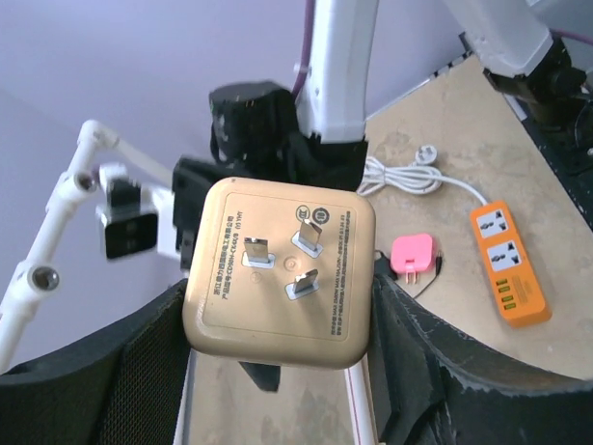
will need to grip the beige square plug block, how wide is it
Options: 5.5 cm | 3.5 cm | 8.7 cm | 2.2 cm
5.5 cm
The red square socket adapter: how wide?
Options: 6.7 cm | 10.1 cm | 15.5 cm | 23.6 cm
6.7 cm
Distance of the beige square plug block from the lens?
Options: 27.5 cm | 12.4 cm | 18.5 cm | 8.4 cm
12.4 cm
